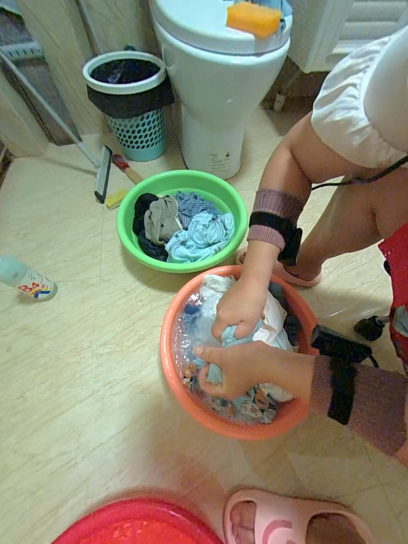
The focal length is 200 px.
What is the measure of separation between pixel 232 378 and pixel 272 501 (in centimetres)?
30.4

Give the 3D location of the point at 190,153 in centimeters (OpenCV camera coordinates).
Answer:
(-5.8, -50.3, 86.4)

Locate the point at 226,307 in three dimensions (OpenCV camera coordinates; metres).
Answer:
(0.037, 0.058, 0.339)

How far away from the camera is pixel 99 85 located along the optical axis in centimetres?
61.9

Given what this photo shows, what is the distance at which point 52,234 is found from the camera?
0.694 meters

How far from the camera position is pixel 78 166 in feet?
2.760

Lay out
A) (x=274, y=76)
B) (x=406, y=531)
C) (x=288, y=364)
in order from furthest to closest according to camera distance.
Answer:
(x=274, y=76) > (x=406, y=531) > (x=288, y=364)

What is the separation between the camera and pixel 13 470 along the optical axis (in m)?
0.416

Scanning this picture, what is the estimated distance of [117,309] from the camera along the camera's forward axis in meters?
0.584

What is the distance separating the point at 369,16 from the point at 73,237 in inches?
44.57

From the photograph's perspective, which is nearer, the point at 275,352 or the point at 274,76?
the point at 275,352

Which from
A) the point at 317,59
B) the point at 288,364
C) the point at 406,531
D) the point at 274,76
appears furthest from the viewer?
the point at 317,59

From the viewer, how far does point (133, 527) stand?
315 mm

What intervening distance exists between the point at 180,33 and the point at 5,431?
37.77 inches

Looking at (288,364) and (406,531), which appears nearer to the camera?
(288,364)

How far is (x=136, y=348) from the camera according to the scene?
0.536m

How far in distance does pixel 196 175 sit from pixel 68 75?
654 mm

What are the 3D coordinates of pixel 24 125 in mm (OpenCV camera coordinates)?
(-685, -561, 781)

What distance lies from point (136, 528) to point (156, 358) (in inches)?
10.77

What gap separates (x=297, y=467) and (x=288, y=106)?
127.9 centimetres

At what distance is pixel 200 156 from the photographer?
2.826 ft

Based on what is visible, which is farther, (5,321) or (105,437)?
(5,321)

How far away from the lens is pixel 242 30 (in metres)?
0.425
